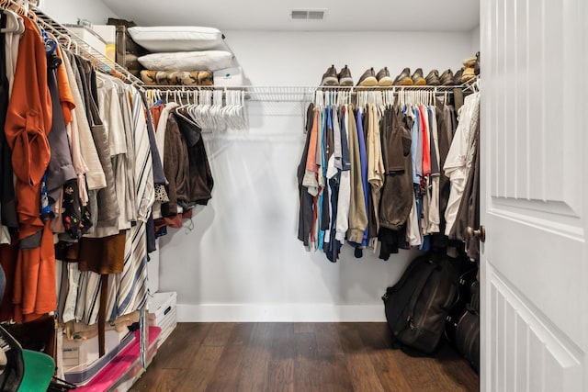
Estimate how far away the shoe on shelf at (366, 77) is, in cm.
198.6
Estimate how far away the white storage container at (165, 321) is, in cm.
214.3
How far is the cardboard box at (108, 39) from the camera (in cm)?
180.3
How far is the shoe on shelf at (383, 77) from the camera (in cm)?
198.2
